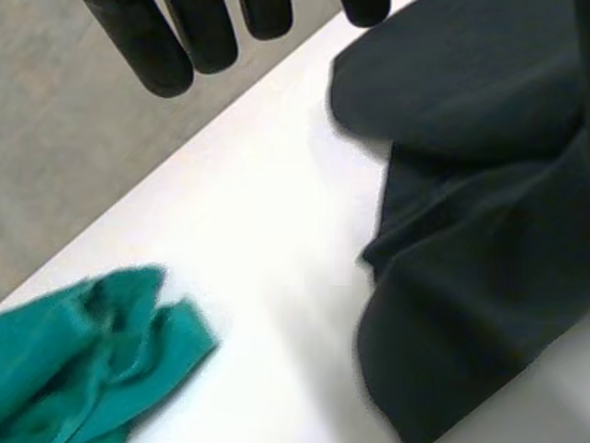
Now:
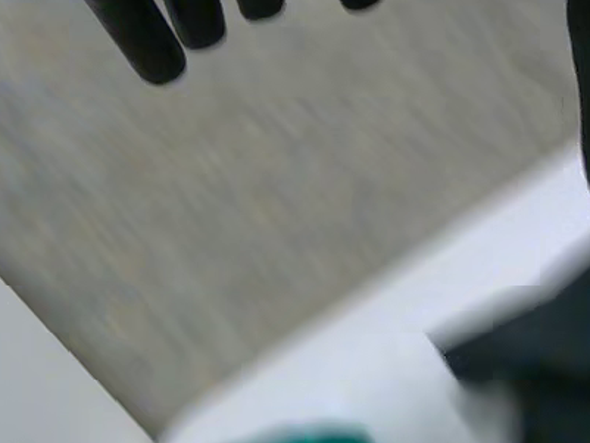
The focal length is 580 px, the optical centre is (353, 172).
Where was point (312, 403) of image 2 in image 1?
[114, 261]
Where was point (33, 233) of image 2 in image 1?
out of view
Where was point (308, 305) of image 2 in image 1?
[109, 176]
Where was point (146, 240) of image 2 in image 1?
out of view
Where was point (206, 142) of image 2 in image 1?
out of view
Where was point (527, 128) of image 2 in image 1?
out of view
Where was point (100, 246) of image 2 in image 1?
out of view
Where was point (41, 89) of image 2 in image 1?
out of view
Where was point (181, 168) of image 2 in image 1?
out of view
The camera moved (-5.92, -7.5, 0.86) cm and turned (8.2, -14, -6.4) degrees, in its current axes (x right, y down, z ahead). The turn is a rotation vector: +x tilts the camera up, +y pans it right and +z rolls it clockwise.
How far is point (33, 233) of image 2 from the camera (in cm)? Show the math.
Same point in image 1: out of view, so can't triangulate
Estimated depth ≈ 60.6 cm
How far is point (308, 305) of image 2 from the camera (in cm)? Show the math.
Same point in image 1: (109, 176)
Lens distortion: small
Without the rotation = (109, 176) rotated by (-8.2, 14, 6.4) degrees = (258, 239)
Disparity in y = 239 − 305 = -66 px
Pixels from centre = 239 − 172 = 67 px
Depth = (focal length × move down − pixels from centre × move ahead) / disparity = (580 × (-7.5) − 67 × 0.86) / (-66) = (-4350 − 57.62) / (-66) = -4407.62 / (-66) = 66.8 cm
